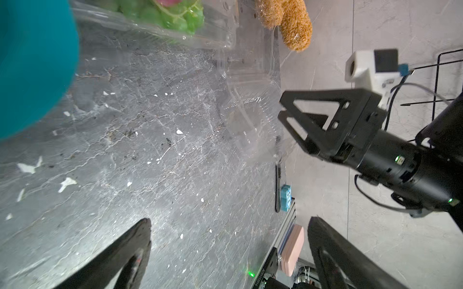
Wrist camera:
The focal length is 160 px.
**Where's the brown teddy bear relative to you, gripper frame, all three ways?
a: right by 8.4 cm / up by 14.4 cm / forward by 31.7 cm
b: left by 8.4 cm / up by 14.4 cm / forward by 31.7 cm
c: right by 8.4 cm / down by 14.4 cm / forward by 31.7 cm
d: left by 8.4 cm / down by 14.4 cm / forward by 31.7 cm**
a: right by 8.4 cm / up by 14.4 cm / forward by 31.7 cm

